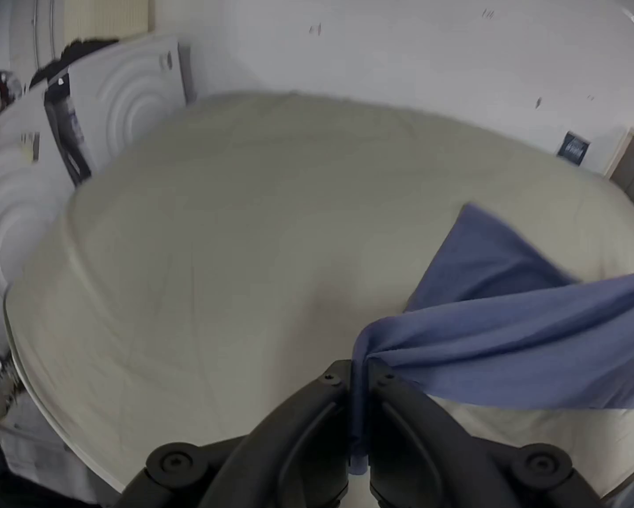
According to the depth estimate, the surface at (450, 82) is 75.1 centimeters from the camera.
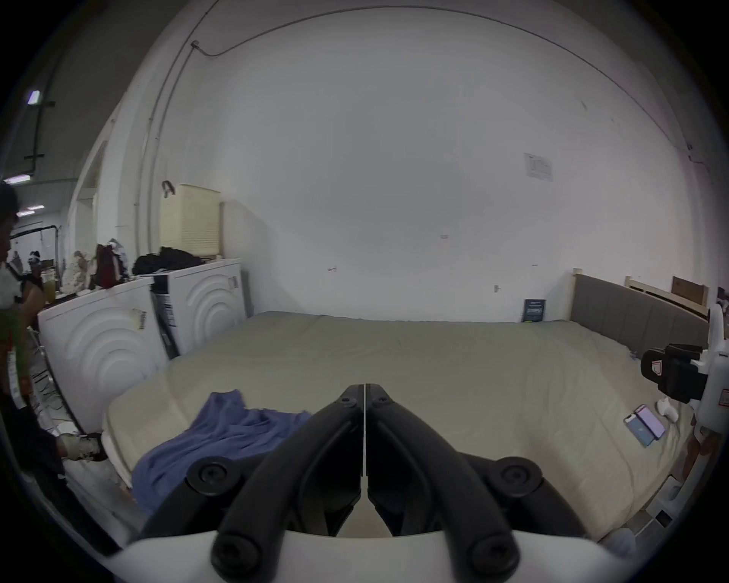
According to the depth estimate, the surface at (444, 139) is 100.0 centimeters from the camera.
